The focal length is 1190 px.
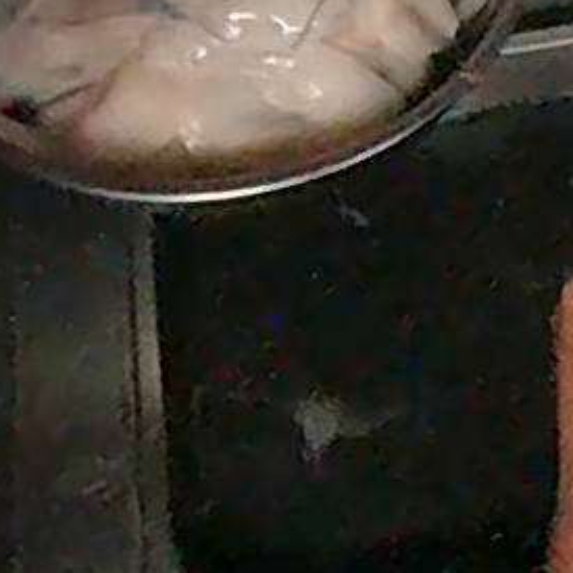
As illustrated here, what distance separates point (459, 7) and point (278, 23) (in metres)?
0.11

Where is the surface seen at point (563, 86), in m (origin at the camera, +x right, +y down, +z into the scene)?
(0.166, -0.120, 0.694)

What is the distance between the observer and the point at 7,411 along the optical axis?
0.58 meters

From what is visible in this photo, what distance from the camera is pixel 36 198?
61.6 cm

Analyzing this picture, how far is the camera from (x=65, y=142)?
60.0 centimetres

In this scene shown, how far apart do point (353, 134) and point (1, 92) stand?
0.577 ft

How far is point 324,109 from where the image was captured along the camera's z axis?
583 mm

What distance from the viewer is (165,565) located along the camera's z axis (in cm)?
57.0

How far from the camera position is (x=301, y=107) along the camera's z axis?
0.58 meters

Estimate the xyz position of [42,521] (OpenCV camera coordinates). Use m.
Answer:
(-0.107, 0.104, 0.563)

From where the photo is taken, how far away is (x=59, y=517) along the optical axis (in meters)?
0.57

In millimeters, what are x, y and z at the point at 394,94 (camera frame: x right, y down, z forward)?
(54, -96, 587)

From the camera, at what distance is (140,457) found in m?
0.59

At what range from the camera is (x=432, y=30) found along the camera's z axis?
0.60 meters
